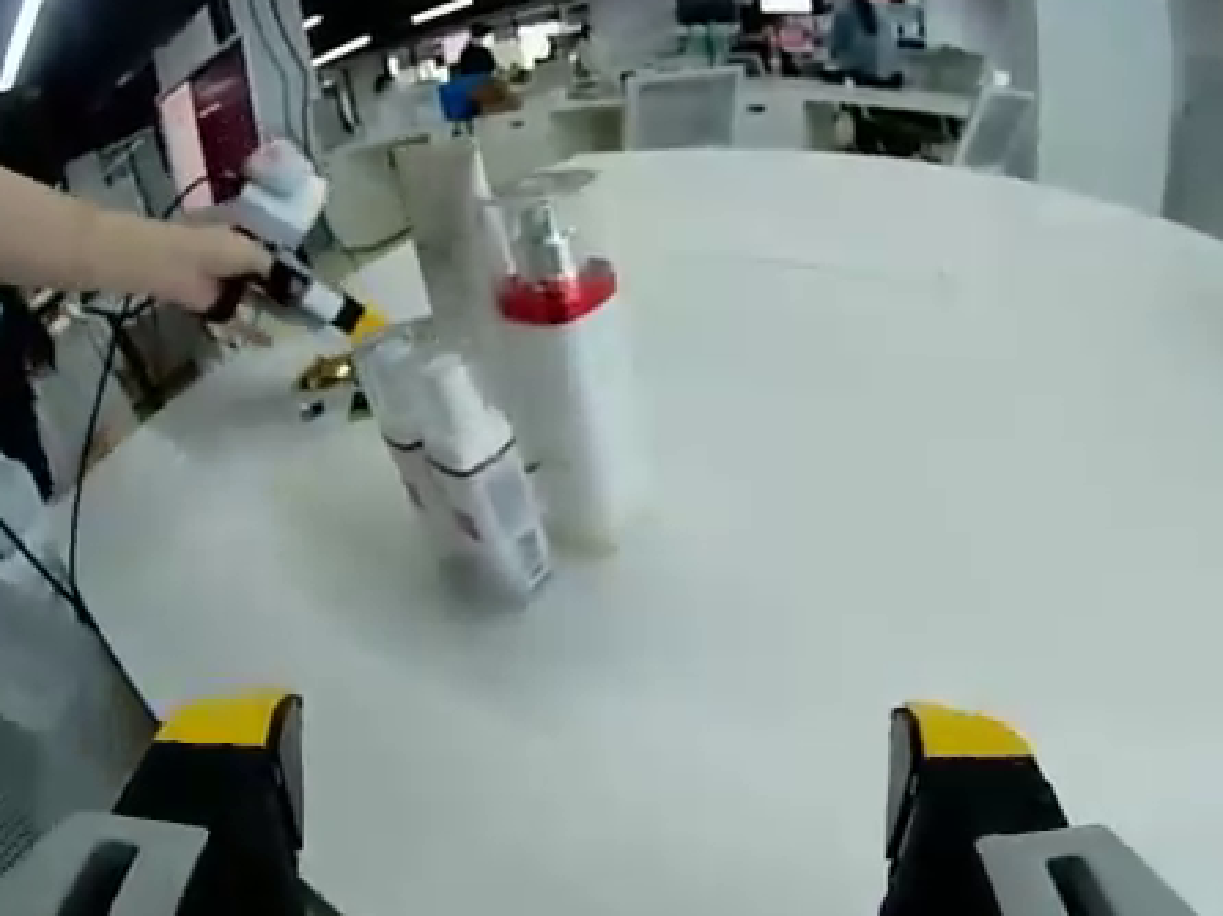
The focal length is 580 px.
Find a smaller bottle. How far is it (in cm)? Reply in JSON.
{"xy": [467, 434], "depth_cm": 19.9}
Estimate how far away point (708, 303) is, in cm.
45.7
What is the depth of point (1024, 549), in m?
0.213
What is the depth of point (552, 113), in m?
2.385
